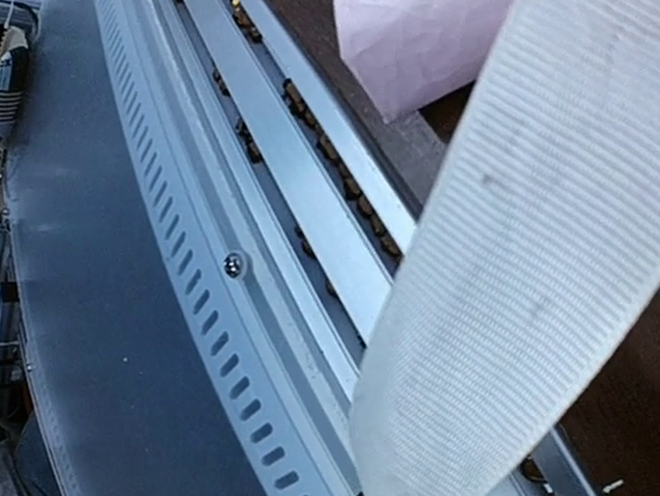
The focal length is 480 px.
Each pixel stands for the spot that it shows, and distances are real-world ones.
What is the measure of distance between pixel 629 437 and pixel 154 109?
0.872ft

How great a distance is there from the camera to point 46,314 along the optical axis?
0.421 meters

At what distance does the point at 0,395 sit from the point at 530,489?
33.97 inches

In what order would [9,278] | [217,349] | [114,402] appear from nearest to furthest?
[217,349] → [114,402] → [9,278]

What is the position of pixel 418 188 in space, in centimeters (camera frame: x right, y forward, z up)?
(2.6, 14.0, 1.8)

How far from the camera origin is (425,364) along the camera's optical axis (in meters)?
0.073

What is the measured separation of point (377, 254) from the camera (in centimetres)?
15.1

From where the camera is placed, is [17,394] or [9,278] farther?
[17,394]

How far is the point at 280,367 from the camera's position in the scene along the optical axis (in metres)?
0.178

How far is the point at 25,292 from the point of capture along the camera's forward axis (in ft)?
1.628

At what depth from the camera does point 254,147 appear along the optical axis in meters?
0.196

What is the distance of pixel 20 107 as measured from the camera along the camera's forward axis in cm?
56.4

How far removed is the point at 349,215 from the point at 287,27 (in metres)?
0.087

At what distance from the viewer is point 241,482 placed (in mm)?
199

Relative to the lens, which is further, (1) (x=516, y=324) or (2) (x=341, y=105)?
(2) (x=341, y=105)

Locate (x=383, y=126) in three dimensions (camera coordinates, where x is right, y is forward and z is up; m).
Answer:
(0.017, 0.149, 0.039)

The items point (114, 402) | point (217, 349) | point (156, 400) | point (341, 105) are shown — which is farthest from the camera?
point (114, 402)

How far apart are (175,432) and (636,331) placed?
0.227 metres

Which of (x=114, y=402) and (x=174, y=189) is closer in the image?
(x=174, y=189)

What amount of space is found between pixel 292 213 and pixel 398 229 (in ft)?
0.166

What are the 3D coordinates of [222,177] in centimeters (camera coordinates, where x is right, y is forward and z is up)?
(-4.7, 20.2, 3.1)

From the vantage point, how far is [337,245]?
161 mm

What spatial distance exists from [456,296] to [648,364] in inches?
2.64
